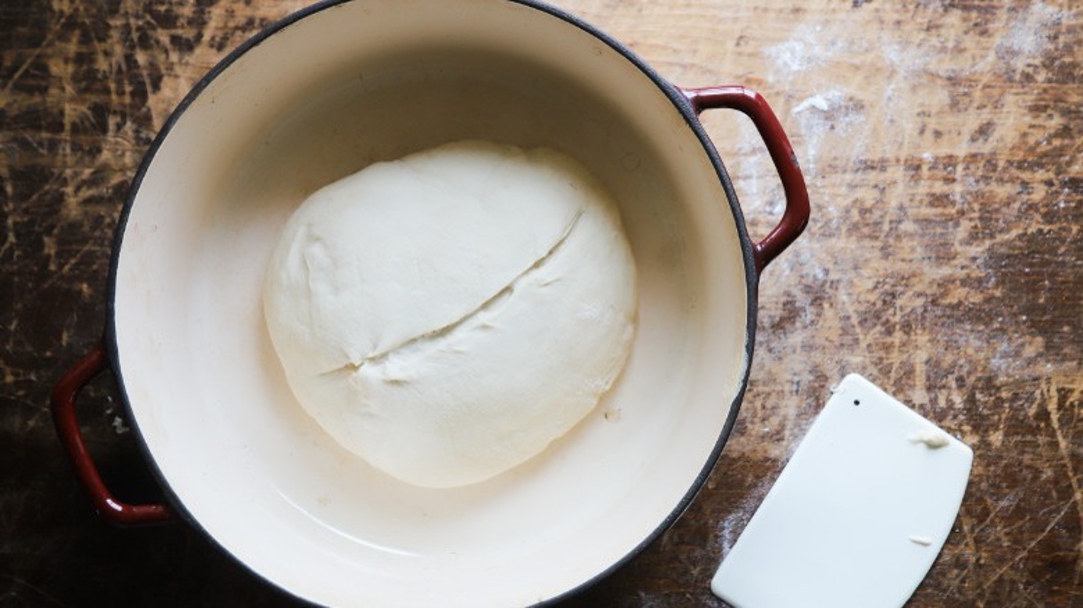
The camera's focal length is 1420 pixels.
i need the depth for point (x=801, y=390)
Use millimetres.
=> 694 millimetres
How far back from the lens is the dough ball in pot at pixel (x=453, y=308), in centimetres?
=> 65.7 centimetres
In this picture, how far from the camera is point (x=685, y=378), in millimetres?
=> 685 millimetres
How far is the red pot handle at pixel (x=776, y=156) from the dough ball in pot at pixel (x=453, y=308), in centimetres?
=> 16.3 centimetres
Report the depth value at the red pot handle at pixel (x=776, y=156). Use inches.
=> 24.3 inches
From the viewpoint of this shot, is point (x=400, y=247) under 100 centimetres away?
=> yes
